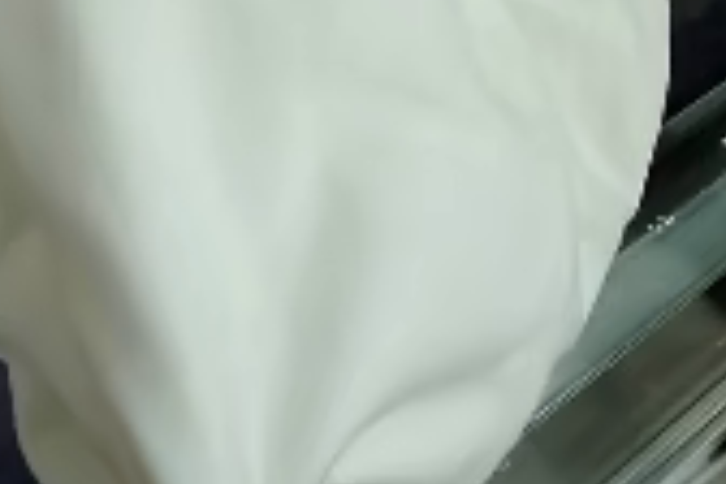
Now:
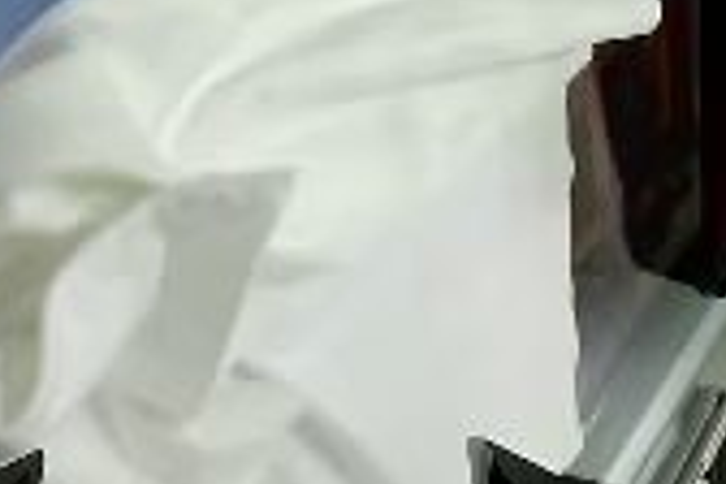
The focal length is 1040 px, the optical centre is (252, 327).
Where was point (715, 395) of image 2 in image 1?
out of view
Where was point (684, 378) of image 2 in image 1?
out of view
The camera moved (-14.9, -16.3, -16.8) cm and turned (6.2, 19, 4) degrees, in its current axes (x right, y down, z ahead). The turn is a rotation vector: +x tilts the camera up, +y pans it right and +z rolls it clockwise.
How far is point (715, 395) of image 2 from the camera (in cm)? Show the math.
In image 1: out of view, so can't triangulate
Estimated depth ≈ 85.8 cm
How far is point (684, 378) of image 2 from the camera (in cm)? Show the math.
In image 1: out of view, so can't triangulate
Estimated depth ≈ 78.9 cm
